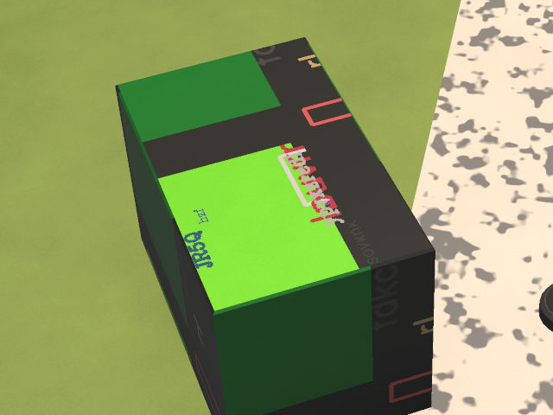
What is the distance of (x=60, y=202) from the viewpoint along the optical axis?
57.1cm

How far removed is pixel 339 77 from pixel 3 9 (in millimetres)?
166

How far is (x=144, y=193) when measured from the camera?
502 millimetres

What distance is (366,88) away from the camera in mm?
612

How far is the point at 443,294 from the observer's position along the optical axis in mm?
523

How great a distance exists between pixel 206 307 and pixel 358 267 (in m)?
0.047

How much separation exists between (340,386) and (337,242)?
5.2 cm

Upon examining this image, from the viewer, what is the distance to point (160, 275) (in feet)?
1.717

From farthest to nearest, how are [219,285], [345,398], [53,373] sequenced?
[53,373] → [345,398] → [219,285]

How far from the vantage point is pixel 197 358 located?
483 mm

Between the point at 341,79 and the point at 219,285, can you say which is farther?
the point at 341,79

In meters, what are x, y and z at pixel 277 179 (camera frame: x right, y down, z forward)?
(0.000, -0.009, 0.460)

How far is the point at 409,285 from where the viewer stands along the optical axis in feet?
1.445

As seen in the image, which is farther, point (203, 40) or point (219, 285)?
point (203, 40)

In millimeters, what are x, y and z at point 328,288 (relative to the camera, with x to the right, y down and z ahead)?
(16, 24, 429)

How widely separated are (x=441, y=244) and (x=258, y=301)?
138mm

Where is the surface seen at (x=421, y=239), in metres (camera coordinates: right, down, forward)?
(0.044, 0.010, 0.436)

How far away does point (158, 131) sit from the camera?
480mm

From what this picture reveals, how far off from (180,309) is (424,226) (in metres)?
0.110

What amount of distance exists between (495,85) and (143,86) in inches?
6.98

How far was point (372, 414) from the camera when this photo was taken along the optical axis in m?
0.477

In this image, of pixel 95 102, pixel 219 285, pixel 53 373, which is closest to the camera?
pixel 219 285

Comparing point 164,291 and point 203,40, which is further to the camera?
point 203,40
